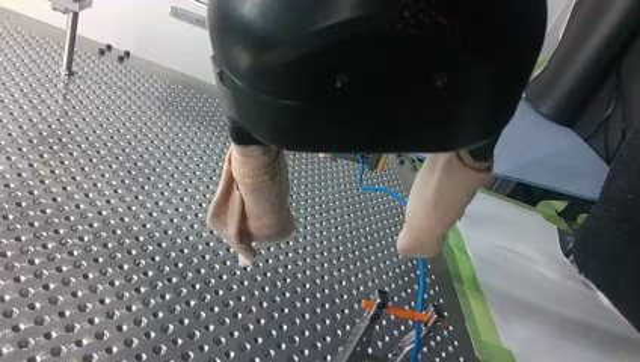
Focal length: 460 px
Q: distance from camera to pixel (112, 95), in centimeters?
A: 62.3 centimeters
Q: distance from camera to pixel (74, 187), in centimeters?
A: 43.7 centimeters
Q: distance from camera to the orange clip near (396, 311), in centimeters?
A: 20.4 centimeters
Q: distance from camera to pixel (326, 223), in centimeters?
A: 55.7 centimeters
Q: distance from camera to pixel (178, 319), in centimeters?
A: 35.7 centimeters
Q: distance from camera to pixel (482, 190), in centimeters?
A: 88.1 centimeters
